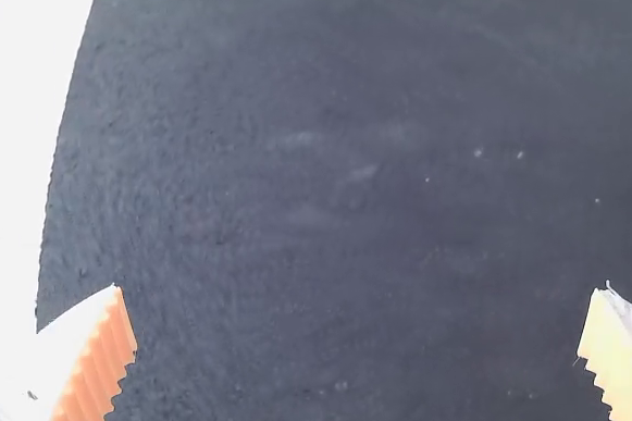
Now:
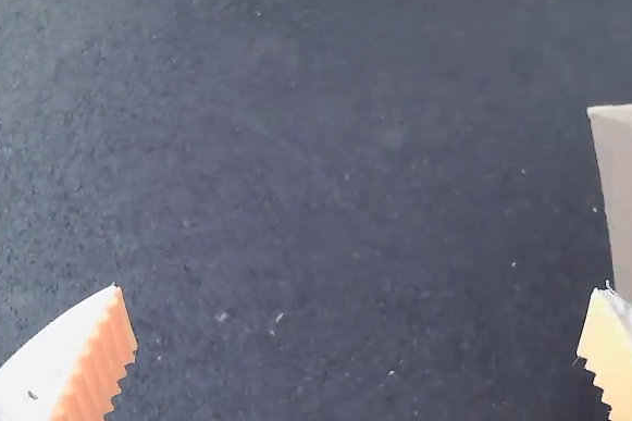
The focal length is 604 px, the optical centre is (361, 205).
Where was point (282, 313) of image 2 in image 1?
[519, 153]
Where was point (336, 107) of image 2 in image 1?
[547, 31]
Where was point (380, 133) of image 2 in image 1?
[576, 50]
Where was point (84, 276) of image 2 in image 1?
[360, 121]
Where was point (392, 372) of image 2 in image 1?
[595, 200]
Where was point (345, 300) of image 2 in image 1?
[562, 149]
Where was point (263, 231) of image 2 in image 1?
[504, 100]
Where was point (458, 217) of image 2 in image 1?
[630, 106]
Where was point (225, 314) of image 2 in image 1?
[478, 151]
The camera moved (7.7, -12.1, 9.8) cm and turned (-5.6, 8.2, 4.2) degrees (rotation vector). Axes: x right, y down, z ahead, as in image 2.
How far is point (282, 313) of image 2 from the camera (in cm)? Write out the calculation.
Same point in image 1: (519, 153)
Lens distortion: small
With the camera's turn undone = (519, 153) rotated by (5.6, -8.2, -4.2) degrees = (425, 87)
Parallax in y = 87 - 313 = -226 px
Pixels from centre = 87 - 205 = -118 px
Depth = (focal length · move down - pixels from centre · move ahead) / parallax = (604 · (-12.1) - (-118) · 9.8) / (-226) = (-7308.4 - (-1156.4)) / (-226) = -6152 / (-226) = 27.2 cm
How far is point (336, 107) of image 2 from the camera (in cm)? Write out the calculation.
Same point in image 1: (547, 31)
Lens distortion: too large to triangulate
Estimated depth ≈ 29.5 cm
